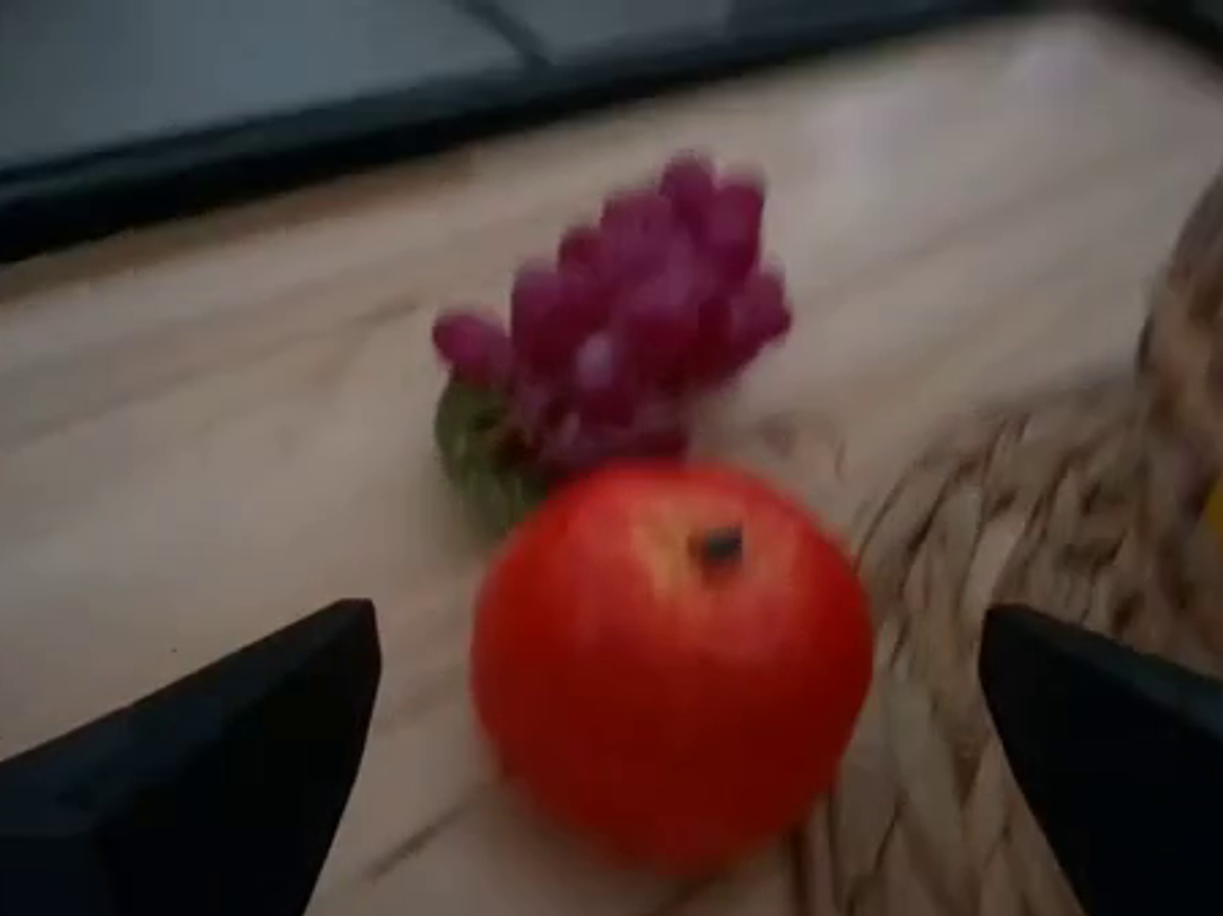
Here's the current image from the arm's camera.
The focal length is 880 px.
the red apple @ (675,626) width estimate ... 6.9 centimeters
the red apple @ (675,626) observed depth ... 14.1 centimeters
